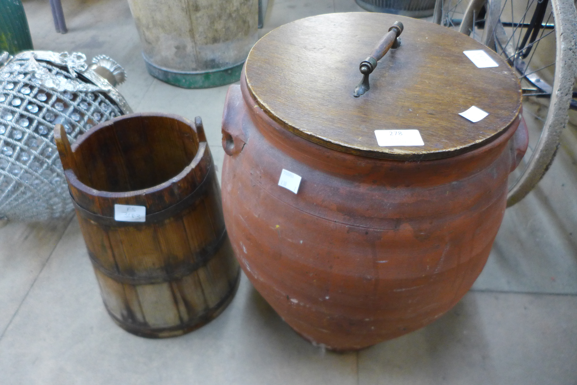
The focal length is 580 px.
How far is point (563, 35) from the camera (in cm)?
94.1
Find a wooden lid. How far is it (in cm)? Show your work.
Location: (394, 95)
Edge pixels: (244, 70), (519, 104)
Size in pixels = √((519 − 244)² + (104 − 70)²) = 277 px
Actual size ≈ 36.9 cm
Depth = focal length × actual size / size in pixels = 580 × 36.9 / 277 = 77.3 cm
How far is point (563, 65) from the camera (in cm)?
93.3
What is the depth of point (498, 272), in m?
1.163
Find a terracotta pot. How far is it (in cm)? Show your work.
Location: (358, 225)
Edge pixels: (224, 206), (490, 246)
Size in pixels = √((490 − 224)² + (246 − 206)²) = 269 px
Actual size ≈ 34.6 cm
Depth = focal length × actual size / size in pixels = 580 × 34.6 / 269 = 74.6 cm
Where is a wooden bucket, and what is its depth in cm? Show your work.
Location: (172, 228)
Edge pixels: (120, 117), (186, 332)
Size in pixels = √((186 − 120)² + (332 − 117)²) = 225 px
Actual size ≈ 37.4 cm
Depth = focal length × actual size / size in pixels = 580 × 37.4 / 225 = 96.4 cm
